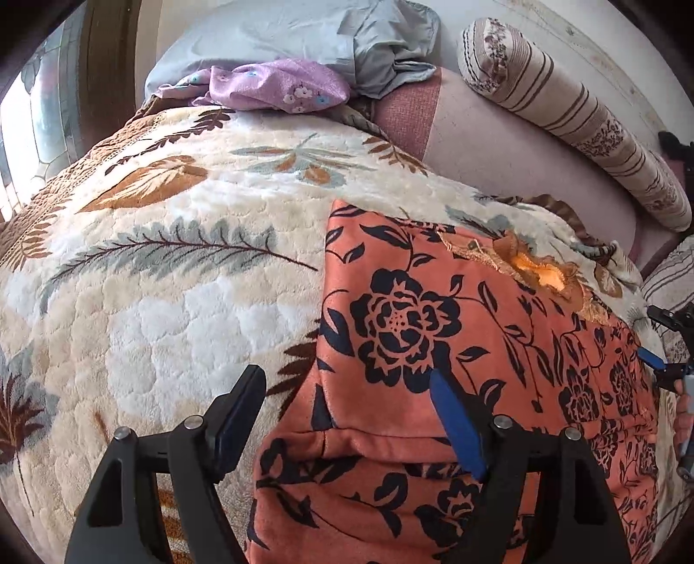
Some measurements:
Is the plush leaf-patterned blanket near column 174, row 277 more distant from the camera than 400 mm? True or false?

False

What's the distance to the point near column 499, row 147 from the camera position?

357 mm

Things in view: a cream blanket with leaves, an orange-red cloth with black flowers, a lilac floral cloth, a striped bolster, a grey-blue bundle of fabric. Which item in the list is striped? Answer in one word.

Bolster

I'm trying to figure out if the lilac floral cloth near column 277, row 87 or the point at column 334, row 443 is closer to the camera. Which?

The point at column 334, row 443

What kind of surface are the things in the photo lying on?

A bed with a patterned blanket

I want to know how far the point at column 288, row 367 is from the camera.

138 mm

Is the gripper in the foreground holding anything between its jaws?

No, the foreground gripper's jaws are open with nothing gripped between them.

